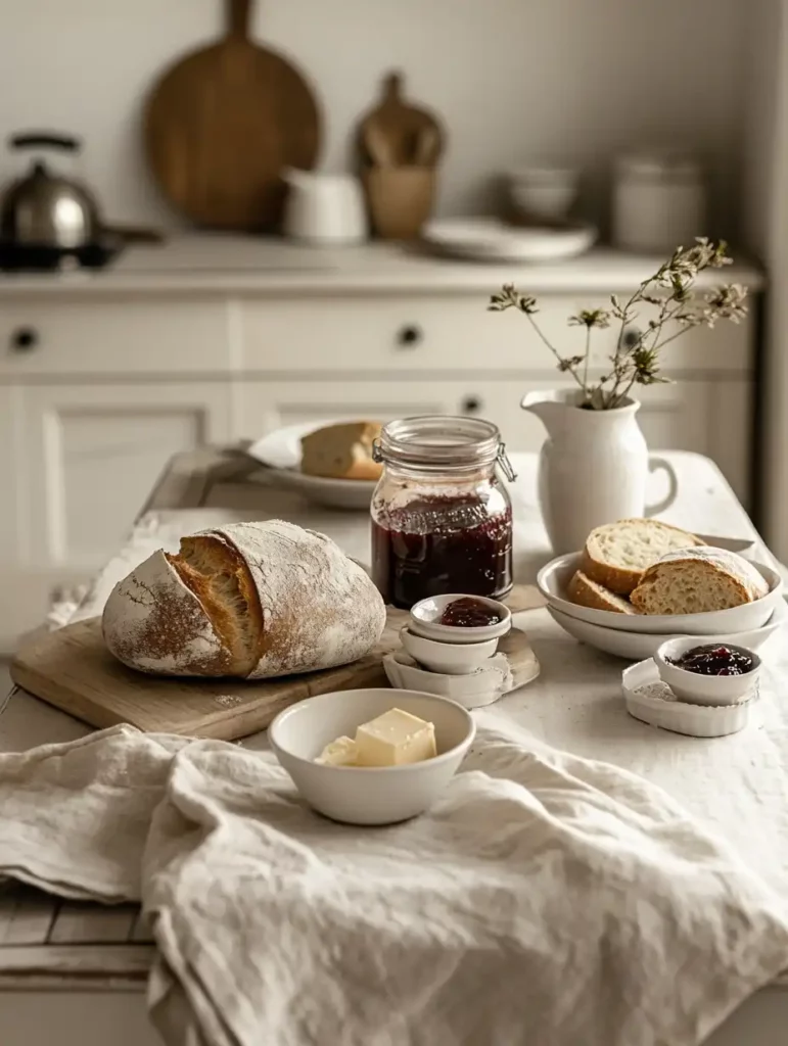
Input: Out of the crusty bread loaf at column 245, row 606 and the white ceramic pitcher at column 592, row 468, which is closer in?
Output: The crusty bread loaf.
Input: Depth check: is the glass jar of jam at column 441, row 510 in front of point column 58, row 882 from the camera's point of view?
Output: No.
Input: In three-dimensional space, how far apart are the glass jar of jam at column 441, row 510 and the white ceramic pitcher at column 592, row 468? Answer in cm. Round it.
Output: 20cm.
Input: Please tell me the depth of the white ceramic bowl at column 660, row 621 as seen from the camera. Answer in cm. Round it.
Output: 186cm.
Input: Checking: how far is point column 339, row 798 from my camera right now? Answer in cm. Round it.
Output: 158cm.
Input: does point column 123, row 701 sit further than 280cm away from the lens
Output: No.
